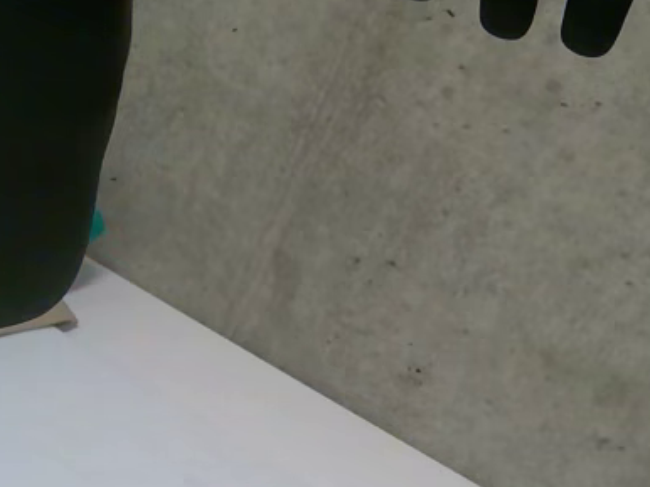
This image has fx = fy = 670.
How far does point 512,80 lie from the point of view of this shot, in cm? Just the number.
65.0

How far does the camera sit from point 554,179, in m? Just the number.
0.642

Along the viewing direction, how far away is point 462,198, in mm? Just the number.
676

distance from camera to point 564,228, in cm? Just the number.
64.3

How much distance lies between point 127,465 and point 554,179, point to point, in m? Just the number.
0.458

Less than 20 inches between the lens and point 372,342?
Nope

